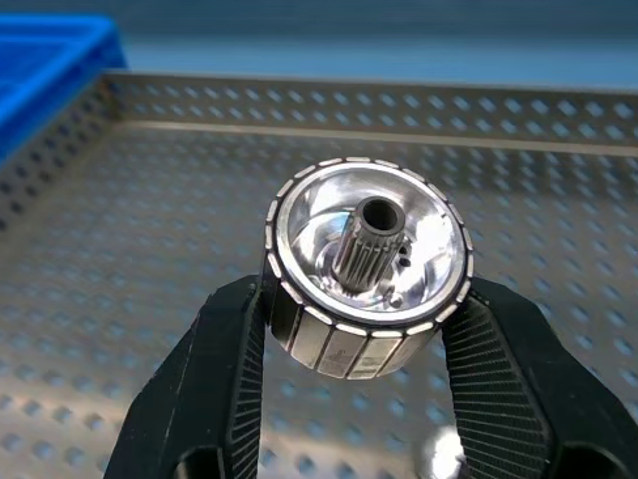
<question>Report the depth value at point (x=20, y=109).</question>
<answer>32.6 cm.</answer>
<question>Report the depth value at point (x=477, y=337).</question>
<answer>8.3 cm.</answer>
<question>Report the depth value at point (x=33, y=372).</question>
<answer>24.5 cm.</answer>
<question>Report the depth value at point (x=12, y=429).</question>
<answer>22.4 cm.</answer>
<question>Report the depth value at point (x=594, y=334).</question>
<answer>24.0 cm.</answer>
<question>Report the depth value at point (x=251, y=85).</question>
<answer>37.1 cm.</answer>
